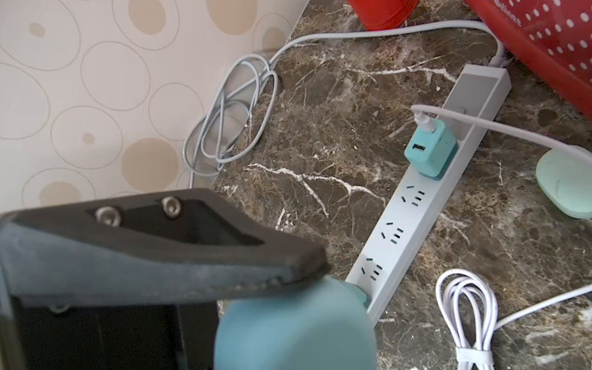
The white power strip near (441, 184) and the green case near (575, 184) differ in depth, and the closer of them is the green case.
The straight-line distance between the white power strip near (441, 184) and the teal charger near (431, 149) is 0.047m.
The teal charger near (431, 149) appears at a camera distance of 0.286m.
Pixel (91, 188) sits 0.613m from the camera.
